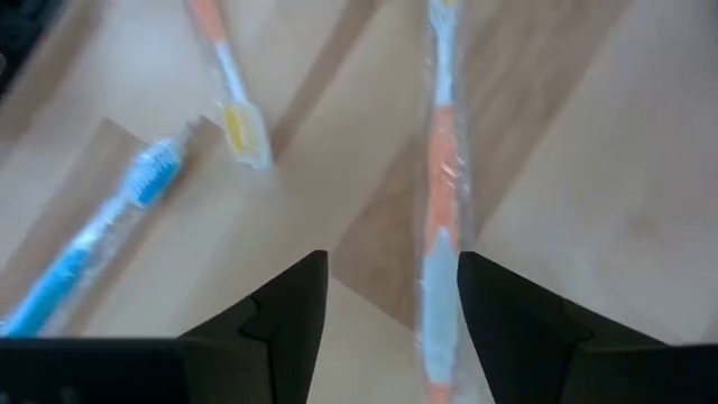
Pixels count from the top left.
Q: If you trim the photo inward from its right edge, which gets cut off first, the blue toothbrush located at (101, 242) or the orange-and-white wrapped toothbrush located at (441, 213)?
A: The orange-and-white wrapped toothbrush.
Q: Is it wrong to say that the blue toothbrush located at (101, 242) sits left of the orange-and-white wrapped toothbrush located at (441, 213) from the camera's point of view?
A: No.
